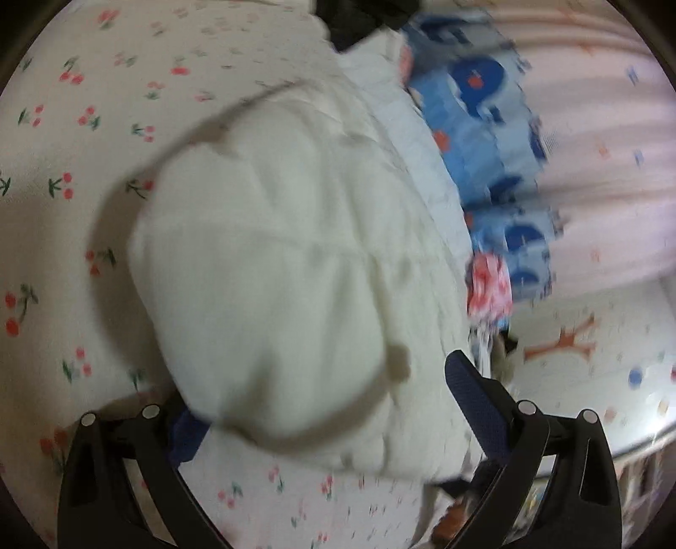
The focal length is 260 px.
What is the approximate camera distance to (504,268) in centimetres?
108.7

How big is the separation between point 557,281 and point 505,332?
0.544 meters

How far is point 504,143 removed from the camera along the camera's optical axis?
78.4 cm

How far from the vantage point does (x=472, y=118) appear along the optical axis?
0.748 meters

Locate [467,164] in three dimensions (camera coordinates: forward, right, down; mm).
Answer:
(906, 533, -495)

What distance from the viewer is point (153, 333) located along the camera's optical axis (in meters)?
0.080

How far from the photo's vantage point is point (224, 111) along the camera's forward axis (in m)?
0.129

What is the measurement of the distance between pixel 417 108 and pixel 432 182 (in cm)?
33.4

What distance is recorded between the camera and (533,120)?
65.5 cm

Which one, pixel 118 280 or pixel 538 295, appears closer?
pixel 118 280

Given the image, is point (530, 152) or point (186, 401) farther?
point (530, 152)

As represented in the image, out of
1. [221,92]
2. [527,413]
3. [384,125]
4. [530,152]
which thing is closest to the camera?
[527,413]

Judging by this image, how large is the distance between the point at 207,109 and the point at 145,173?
0.065 meters

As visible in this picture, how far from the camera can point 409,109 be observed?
2.012ft

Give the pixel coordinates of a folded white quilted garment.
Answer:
(271,270)

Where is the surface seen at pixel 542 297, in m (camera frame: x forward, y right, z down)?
(1.330, 1.340, 0.095)

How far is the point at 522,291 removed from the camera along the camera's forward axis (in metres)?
1.345

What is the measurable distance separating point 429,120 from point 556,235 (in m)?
0.789
